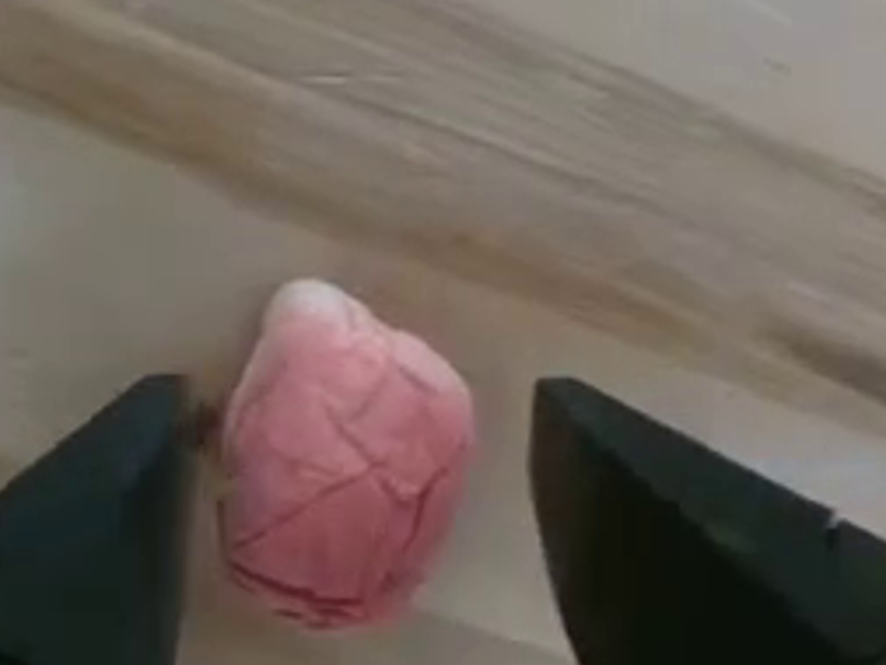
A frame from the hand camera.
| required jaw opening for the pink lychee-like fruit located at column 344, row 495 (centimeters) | 2.2 |
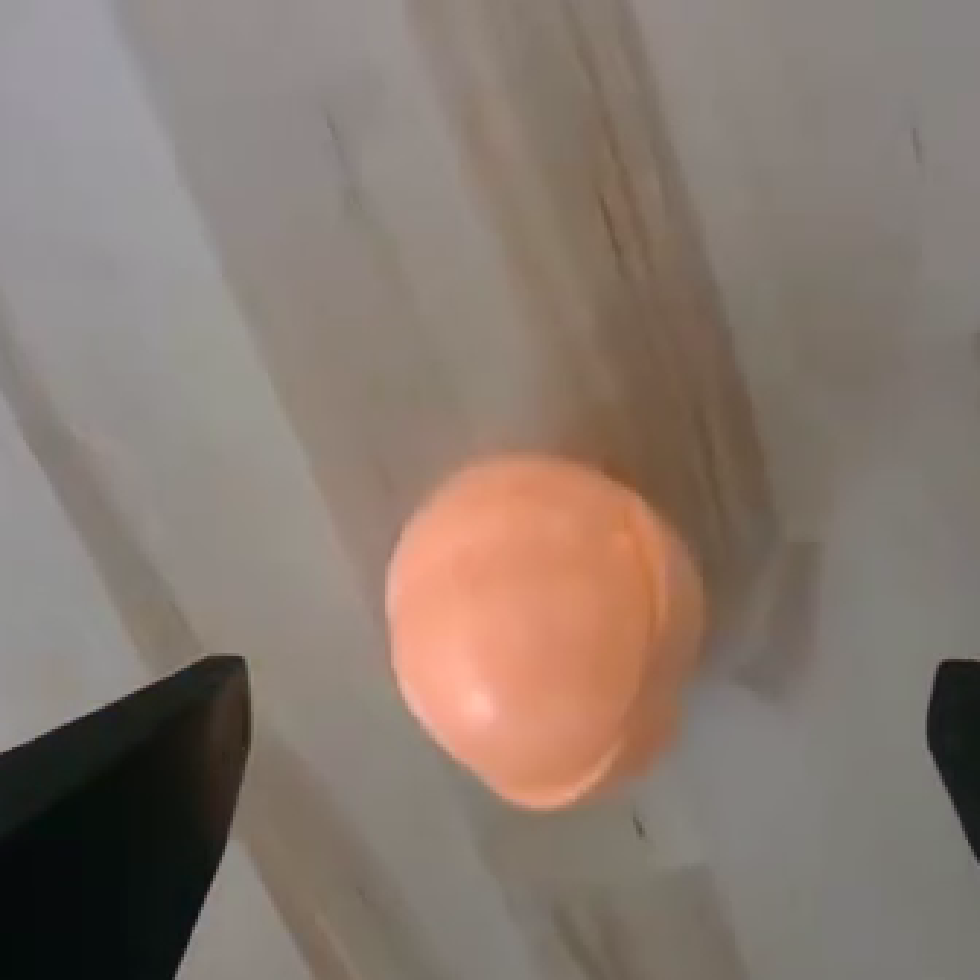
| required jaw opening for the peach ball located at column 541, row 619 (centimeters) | 5.9 |
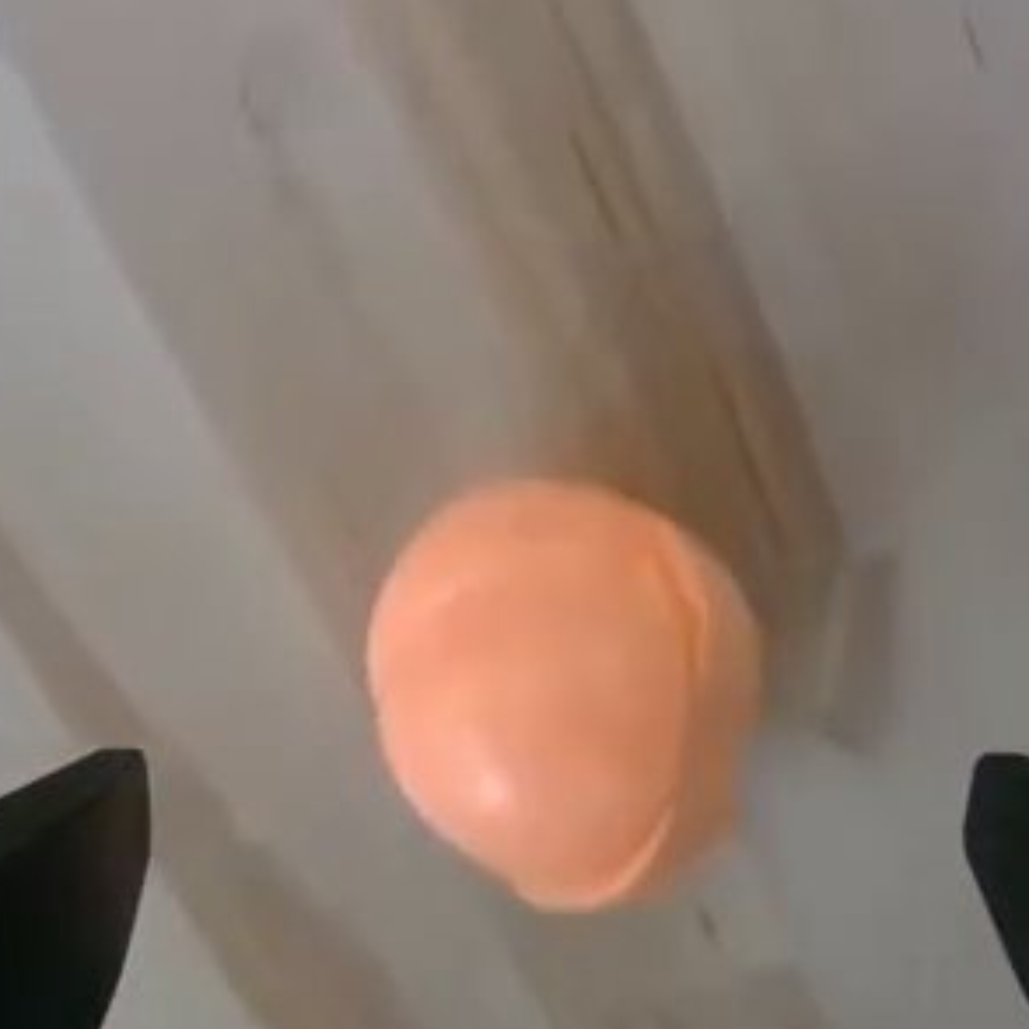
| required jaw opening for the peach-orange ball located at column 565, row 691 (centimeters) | 5.4 |
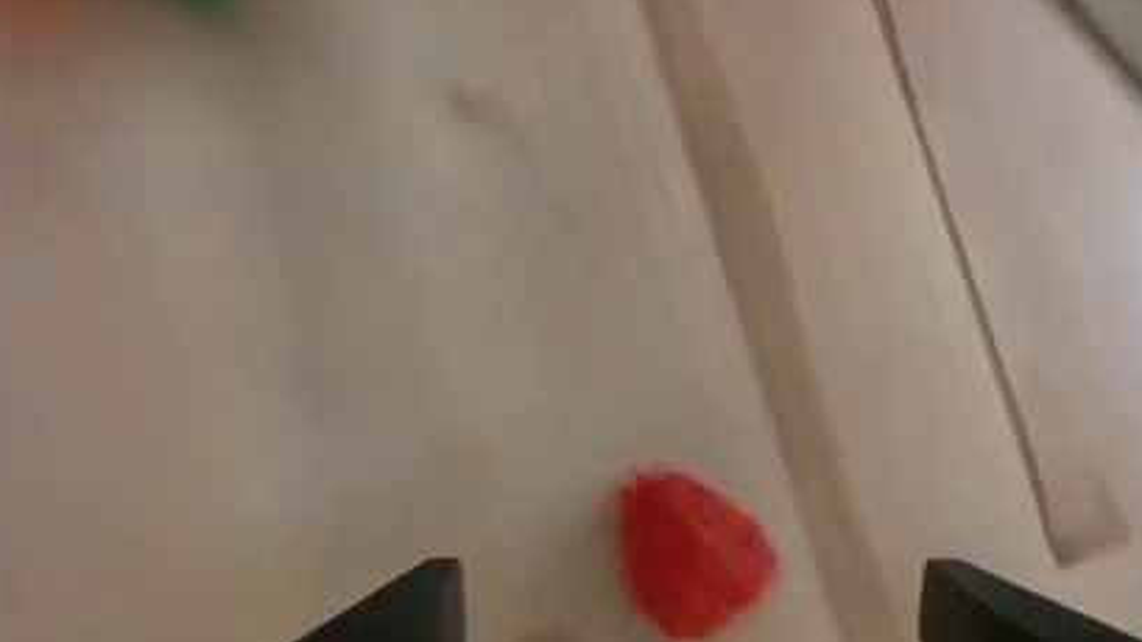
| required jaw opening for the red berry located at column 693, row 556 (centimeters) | 2.8 |
